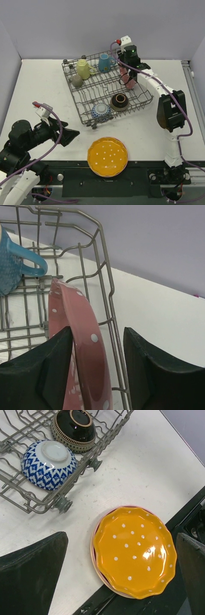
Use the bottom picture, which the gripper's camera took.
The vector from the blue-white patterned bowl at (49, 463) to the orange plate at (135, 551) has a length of 248 millimeters.
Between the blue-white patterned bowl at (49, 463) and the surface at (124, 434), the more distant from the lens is the surface at (124, 434).
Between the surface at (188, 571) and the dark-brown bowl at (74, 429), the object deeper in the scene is the dark-brown bowl at (74, 429).
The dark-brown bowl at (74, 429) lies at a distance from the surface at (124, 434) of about 206 millimeters.
